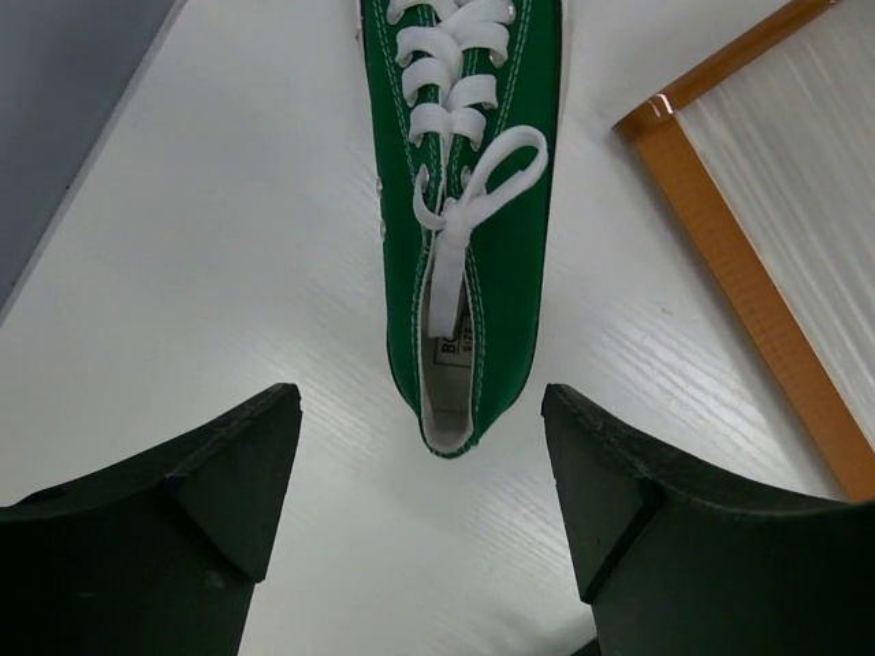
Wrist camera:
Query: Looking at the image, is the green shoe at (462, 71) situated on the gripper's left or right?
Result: right
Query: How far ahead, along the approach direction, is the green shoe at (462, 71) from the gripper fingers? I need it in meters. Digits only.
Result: 0.114
